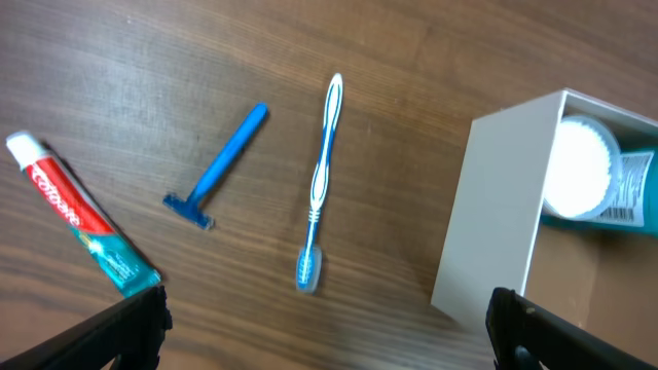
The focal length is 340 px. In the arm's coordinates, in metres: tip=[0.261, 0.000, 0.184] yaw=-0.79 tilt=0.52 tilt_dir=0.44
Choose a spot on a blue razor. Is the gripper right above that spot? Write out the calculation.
Blue razor: pixel (186, 207)
Where the gripper would land: (285, 231)
Offset right in the picture ≈ -0.079 m
Offset up in the picture ≈ 0.022 m
Picture right, in the arm's axes = (cos(yaw), sin(yaw)) = (cos(-0.79), sin(-0.79)) = (0.704, -0.710)
Picture up, in the arm's axes = (-sin(yaw), cos(yaw)) = (0.710, 0.704)
Move = offset right × picture right + offset up × picture up = -0.079 × (0.704, -0.710) + 0.022 × (0.710, 0.704) = (-0.040, 0.072) m
Target = tip + move = (0.261, 0.000) + (-0.040, 0.072) = (0.221, 0.072) m
Distance to move = √((-0.040)² + 0.072²) = 0.082 m
Lined up (within 0.02 m)? 0.082 ≥ 0.02, so no
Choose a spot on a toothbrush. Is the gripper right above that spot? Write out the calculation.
Toothbrush: pixel (309, 261)
Where the gripper would land: (285, 231)
Offset right in the picture ≈ 0.019 m
Offset up in the picture ≈ -0.022 m
Picture right, in the arm's axes = (cos(yaw), sin(yaw)) = (cos(-0.79), sin(-0.79)) = (0.704, -0.710)
Picture up, in the arm's axes = (-sin(yaw), cos(yaw)) = (0.710, 0.704)
Move = offset right × picture right + offset up × picture up = 0.019 × (0.704, -0.710) + (-0.022) × (0.710, 0.704) = (-0.002, -0.029) m
Target = tip + move = (0.261, 0.000) + (-0.002, -0.029) = (0.259, -0.029) m
Distance to move = √((-0.002)² + (-0.029)²) = 0.029 m
Lined up (within 0.02 m)? 0.029 ≥ 0.02, so no
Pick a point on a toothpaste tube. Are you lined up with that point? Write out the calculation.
Toothpaste tube: pixel (131, 273)
Where the gripper would land: (285, 231)
Offset right in the picture ≈ -0.119 m
Offset up in the picture ≈ -0.030 m
Picture right, in the arm's axes = (cos(yaw), sin(yaw)) = (cos(-0.79), sin(-0.79)) = (0.704, -0.710)
Picture up, in the arm's axes = (-sin(yaw), cos(yaw)) = (0.710, 0.704)
Move = offset right × picture right + offset up × picture up = -0.119 × (0.704, -0.710) + (-0.030) × (0.710, 0.704) = (-0.105, 0.063) m
Target = tip + move = (0.261, 0.000) + (-0.105, 0.063) = (0.156, 0.063) m
Distance to move = √((-0.105)² + 0.063²) = 0.122 m
Lined up (within 0.02 m)? 0.122 ≥ 0.02, so no
